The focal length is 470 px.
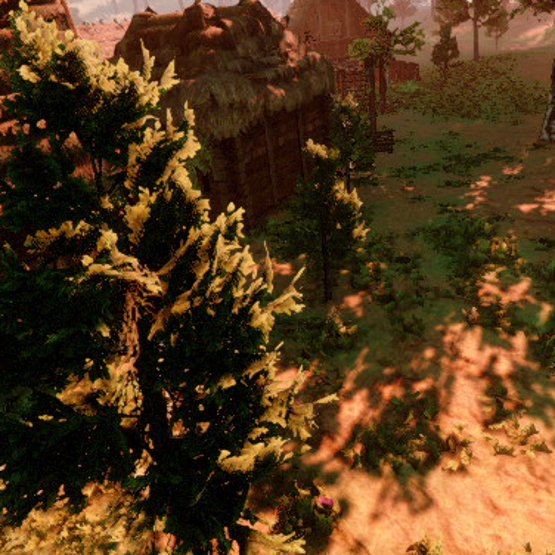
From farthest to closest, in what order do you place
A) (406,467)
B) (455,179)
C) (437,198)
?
(455,179) > (437,198) > (406,467)

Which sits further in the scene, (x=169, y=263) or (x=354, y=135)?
(x=354, y=135)

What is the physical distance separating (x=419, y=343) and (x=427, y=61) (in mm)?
36160

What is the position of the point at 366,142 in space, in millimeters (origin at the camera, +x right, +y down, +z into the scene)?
(2731, -4157, 13842)

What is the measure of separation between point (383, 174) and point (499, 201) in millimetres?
4922

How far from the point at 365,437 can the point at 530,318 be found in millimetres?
4488

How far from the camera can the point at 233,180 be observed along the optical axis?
13883 mm

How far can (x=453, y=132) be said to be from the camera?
67.6ft

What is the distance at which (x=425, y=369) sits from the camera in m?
8.81

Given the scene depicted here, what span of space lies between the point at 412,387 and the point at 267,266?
5.33 meters

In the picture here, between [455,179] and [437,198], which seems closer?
[437,198]

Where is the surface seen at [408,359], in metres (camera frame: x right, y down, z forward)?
(2.45, 1.45, 9.09)

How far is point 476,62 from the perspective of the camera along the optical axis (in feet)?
102

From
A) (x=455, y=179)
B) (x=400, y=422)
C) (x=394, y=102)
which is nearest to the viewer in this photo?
(x=400, y=422)

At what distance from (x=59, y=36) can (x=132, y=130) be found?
731 cm

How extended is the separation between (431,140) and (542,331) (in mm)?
13338

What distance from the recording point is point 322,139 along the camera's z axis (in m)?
17.7

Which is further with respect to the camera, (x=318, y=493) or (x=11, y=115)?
(x=11, y=115)

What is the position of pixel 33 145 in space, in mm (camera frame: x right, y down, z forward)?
(-1541, -849, 2924)

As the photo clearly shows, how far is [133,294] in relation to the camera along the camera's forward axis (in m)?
4.22

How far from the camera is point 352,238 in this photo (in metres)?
9.79

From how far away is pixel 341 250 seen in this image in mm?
10061

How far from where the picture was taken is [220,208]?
1479cm
